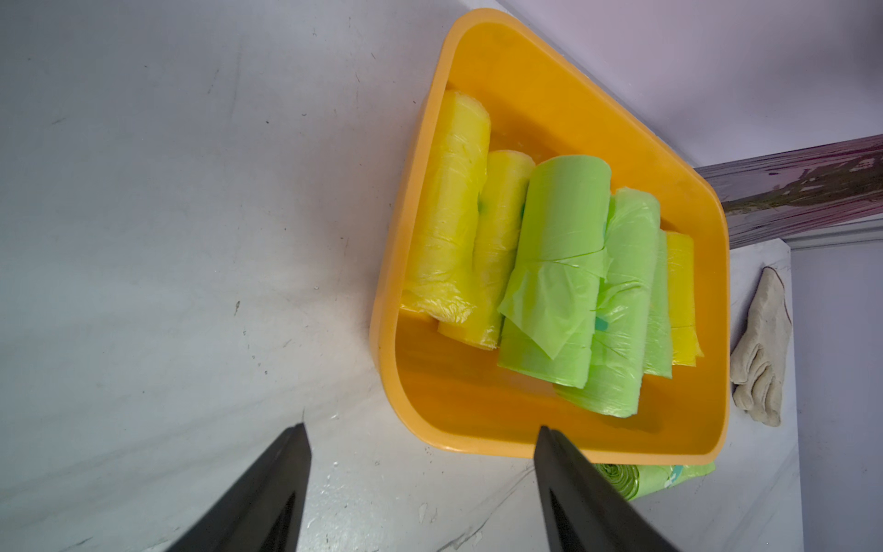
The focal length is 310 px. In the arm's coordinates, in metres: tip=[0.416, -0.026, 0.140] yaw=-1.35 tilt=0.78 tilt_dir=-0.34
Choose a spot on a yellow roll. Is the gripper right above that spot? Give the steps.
Yellow roll: pixel (510, 165)
Going straight down, the gripper lands at: (349, 385)
Error right in the image: about 0.094 m
Error up in the image: about 0.139 m
Image right, in the arm's axes = (cos(yaw), sin(yaw)) = (cos(-1.35), sin(-1.35)) = (0.219, -0.976)
Image up, in the arm's axes = (-sin(yaw), cos(yaw)) = (0.976, 0.219)
Move = error right * image right + error up * image up = 0.094 * (0.219, -0.976) + 0.139 * (0.976, 0.219) = (0.156, -0.061) m
New position = tip + move = (0.416, -0.026) + (0.156, -0.061) = (0.572, -0.087) m
Length of the move = sqrt(0.156^2 + (-0.061)^2) = 0.168 m
Lined up (within 0.02 m)? 0.168 >= 0.02, so no
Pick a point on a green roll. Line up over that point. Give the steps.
Green roll: pixel (608, 395)
Going straight down, the gripper lands at: (349, 385)
Error right in the image: about 0.136 m
Error up in the image: about -0.004 m
Image right, in the arm's axes = (cos(yaw), sin(yaw)) = (cos(-1.35), sin(-1.35)) = (0.219, -0.976)
Image up, in the arm's axes = (-sin(yaw), cos(yaw)) = (0.976, 0.219)
Move = error right * image right + error up * image up = 0.136 * (0.219, -0.976) + (-0.004) * (0.976, 0.219) = (0.026, -0.134) m
New position = tip + move = (0.416, -0.026) + (0.026, -0.134) = (0.442, -0.160) m
Length of the move = sqrt(0.026^2 + (-0.134)^2) = 0.136 m
Lined up before the move (within 0.02 m)? 0.136 >= 0.02, so no
